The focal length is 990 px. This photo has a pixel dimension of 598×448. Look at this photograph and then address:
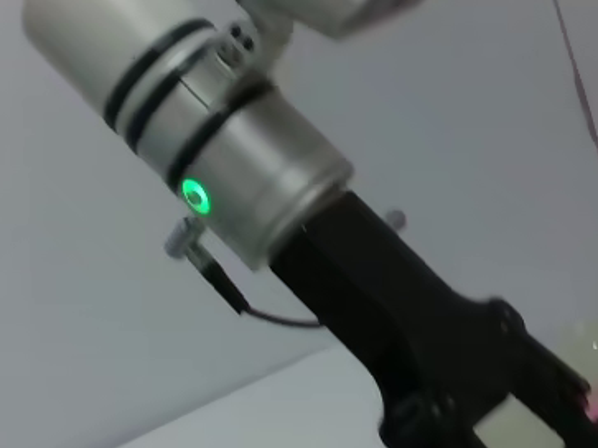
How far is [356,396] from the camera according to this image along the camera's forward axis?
0.866m

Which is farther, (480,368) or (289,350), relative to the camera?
(289,350)

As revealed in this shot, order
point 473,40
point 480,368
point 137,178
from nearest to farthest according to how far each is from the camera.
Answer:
point 480,368 < point 473,40 < point 137,178

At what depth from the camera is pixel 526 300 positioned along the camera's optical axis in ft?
2.768

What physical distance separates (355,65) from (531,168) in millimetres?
214

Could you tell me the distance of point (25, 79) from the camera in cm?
94.3

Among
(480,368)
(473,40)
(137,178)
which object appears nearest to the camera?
(480,368)

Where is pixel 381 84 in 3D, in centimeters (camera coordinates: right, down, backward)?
(7.3, -12.4, -89.9)

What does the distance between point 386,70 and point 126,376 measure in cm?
38.8

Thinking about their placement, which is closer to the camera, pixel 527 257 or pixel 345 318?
pixel 345 318

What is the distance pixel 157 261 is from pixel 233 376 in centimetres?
14.4

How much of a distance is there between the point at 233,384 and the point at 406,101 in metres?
0.350

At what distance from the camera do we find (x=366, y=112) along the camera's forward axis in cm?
93.3

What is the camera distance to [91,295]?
963 mm

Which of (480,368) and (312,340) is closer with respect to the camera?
(480,368)

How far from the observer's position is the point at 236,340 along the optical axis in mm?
1026

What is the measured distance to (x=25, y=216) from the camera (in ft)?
3.083

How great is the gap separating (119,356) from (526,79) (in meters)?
0.472

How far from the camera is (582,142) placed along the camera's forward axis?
0.735 meters

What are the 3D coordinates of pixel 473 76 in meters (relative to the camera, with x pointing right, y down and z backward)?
(0.137, -0.116, -0.800)

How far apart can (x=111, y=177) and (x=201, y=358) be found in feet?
0.673

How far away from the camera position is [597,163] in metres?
0.730

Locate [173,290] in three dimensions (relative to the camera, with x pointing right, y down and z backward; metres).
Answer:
(-0.126, 0.067, -1.000)
